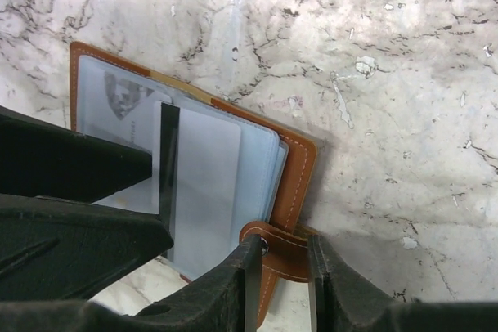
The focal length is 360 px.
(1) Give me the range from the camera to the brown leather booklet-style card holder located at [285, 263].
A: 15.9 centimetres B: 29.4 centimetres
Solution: A
